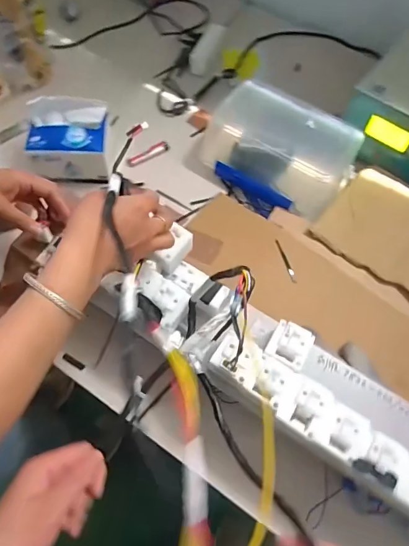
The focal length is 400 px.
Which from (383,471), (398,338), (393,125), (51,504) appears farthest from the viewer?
(393,125)

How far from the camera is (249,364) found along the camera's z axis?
1.464ft

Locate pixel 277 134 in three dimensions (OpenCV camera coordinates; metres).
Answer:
(0.127, -0.240, 0.691)

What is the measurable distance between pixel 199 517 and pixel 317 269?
0.455 m

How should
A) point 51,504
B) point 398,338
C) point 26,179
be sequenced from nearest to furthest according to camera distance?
point 51,504, point 26,179, point 398,338

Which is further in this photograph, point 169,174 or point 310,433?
point 169,174

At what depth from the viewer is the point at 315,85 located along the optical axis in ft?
2.811

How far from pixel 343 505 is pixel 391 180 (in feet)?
1.650

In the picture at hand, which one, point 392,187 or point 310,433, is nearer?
point 310,433

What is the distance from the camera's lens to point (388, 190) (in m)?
0.665

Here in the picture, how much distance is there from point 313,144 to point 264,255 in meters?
0.220

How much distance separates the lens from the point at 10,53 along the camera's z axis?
72.7 cm

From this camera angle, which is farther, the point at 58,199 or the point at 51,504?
the point at 58,199

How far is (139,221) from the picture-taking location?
39.8 cm

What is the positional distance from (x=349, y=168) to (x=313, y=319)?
0.288m

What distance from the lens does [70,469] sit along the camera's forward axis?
0.330 metres

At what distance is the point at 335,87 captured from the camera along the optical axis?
0.854 m

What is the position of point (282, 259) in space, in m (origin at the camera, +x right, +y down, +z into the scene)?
(0.122, -0.022, 0.623)

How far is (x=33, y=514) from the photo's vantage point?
0.309m

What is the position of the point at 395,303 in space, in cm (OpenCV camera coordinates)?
(28.5, 4.5, 59.6)

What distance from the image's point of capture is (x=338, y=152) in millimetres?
678

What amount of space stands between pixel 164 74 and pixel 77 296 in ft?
2.081

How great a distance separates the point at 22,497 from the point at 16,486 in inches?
0.45
